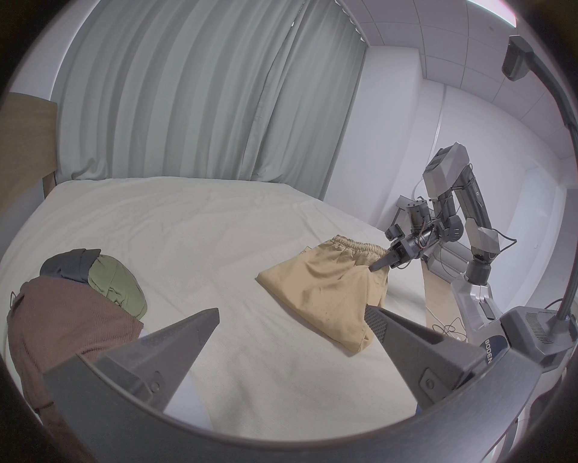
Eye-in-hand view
1. depth check: the point at x=324, y=291 beyond the point at x=271, y=208? Yes or no?
No.
2. Is the point at x=371, y=233 at less than 50cm from the camera? Yes or no?
No.
3. Report the depth value at the point at x=307, y=88. In cm, please. Number only.
120.5
4. distance the point at x=238, y=358 and the point at x=371, y=233
In cm, please. Number only.
96.7
5. Let me know the depth of the point at x=238, y=358. In cm, please. Number only.
18.1
6. What's the range from the camera to the point at x=376, y=187, in cm? Number only.
191.3
7. Can you estimate how far the point at x=380, y=163 is from the point at x=271, y=208, in cm? Number only.
184.4
